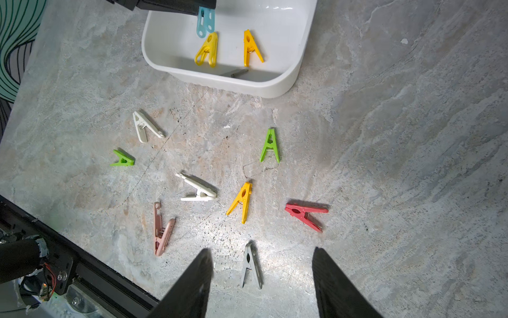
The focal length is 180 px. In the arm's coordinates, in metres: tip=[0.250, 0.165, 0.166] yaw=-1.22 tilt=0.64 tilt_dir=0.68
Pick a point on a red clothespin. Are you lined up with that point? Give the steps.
Red clothespin: pixel (299, 211)
Going straight down, the gripper lands at: (286, 212)
Offset right in the picture: about 0.017 m
Offset up in the picture: about 0.001 m
Picture right, in the arm's axes = (cos(yaw), sin(yaw)) = (cos(-1.22), sin(-1.22)) = (0.344, -0.939)
Picture up, in the arm's axes = (-sin(yaw), cos(yaw)) = (0.939, 0.344)
Move = offset right * picture right + offset up * picture up = 0.017 * (0.344, -0.939) + 0.001 * (0.939, 0.344) = (0.007, -0.016) m
Goal = tip + move = (0.250, 0.165) + (0.007, -0.016) = (0.257, 0.149) m
Length of the move = sqrt(0.007^2 + (-0.016)^2) = 0.017 m
Lined up (within 0.02 m)? 0.017 < 0.02, so yes
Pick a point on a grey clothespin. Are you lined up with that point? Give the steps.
Grey clothespin: pixel (249, 256)
Going straight down, the gripper lands at: (286, 212)
Offset right in the picture: about -0.055 m
Offset up in the picture: about -0.062 m
Picture right, in the arm's axes = (cos(yaw), sin(yaw)) = (cos(-1.22), sin(-1.22)) = (0.344, -0.939)
Picture up, in the arm's axes = (-sin(yaw), cos(yaw)) = (0.939, 0.344)
Move = offset right * picture right + offset up * picture up = -0.055 * (0.344, -0.939) + (-0.062) * (0.939, 0.344) = (-0.077, 0.030) m
Goal = tip + move = (0.250, 0.165) + (-0.077, 0.030) = (0.173, 0.195) m
Length of the move = sqrt((-0.077)^2 + 0.030^2) = 0.083 m
Lined up (within 0.02 m)? 0.083 >= 0.02, so no
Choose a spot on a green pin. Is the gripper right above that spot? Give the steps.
Green pin: pixel (270, 142)
Going straight down, the gripper lands at: (286, 212)
Offset right in the picture: about -0.022 m
Offset up in the picture: about 0.093 m
Picture right, in the arm's axes = (cos(yaw), sin(yaw)) = (cos(-1.22), sin(-1.22)) = (0.344, -0.939)
Picture up, in the arm's axes = (-sin(yaw), cos(yaw)) = (0.939, 0.344)
Move = offset right * picture right + offset up * picture up = -0.022 * (0.344, -0.939) + 0.093 * (0.939, 0.344) = (0.080, 0.053) m
Goal = tip + move = (0.250, 0.165) + (0.080, 0.053) = (0.330, 0.218) m
Length of the move = sqrt(0.080^2 + 0.053^2) = 0.096 m
Lined up (within 0.02 m)? 0.096 >= 0.02, so no
